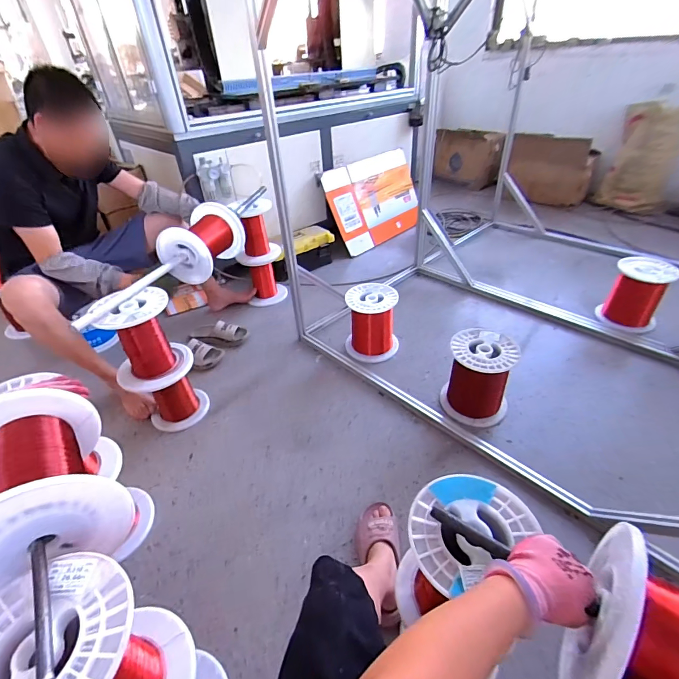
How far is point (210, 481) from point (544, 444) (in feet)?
3.178

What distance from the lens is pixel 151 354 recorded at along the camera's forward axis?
1.038 metres

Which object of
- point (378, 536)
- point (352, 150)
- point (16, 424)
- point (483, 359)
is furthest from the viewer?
point (352, 150)

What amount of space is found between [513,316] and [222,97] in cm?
162.7

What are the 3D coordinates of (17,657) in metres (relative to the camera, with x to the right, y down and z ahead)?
(-0.349, 0.345, 0.400)

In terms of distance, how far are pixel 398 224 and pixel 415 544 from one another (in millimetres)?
2051

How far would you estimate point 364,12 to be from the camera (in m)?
1.967

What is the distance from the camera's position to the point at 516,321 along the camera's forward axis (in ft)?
4.840

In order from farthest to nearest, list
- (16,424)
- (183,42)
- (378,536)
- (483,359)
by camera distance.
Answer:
(183,42), (483,359), (378,536), (16,424)

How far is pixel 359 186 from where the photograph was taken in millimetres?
2107

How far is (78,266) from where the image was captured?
46.77 inches

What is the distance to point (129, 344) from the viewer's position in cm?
100.8

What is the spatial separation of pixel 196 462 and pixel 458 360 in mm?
830

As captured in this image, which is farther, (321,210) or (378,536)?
(321,210)

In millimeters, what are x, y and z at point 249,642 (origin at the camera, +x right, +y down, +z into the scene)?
(-184, 621, 755)

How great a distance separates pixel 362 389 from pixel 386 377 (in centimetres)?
10.6

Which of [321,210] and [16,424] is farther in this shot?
[321,210]

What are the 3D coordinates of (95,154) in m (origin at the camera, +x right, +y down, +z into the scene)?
(-0.803, -0.609, 1.216)

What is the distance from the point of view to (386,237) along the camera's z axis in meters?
2.183

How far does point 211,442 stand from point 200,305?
2.572ft

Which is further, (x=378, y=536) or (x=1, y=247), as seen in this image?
(x=1, y=247)

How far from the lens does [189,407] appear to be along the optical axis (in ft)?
3.994

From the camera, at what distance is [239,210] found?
1513 mm
